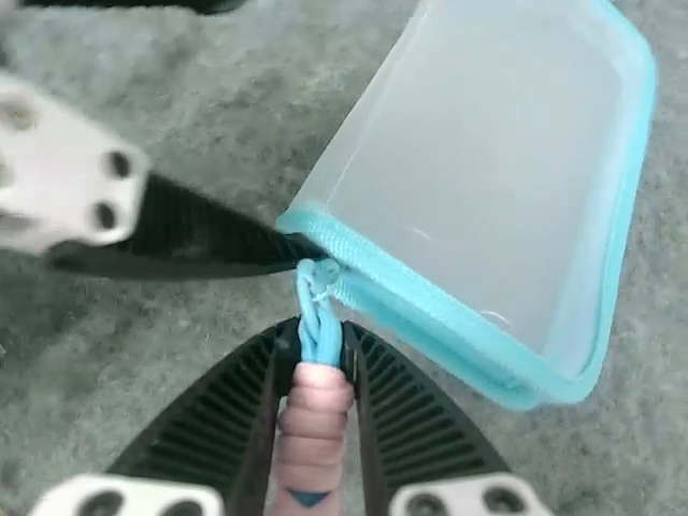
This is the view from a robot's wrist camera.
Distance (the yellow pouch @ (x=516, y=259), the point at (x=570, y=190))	No yellow pouch visible.
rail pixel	Not in the image.
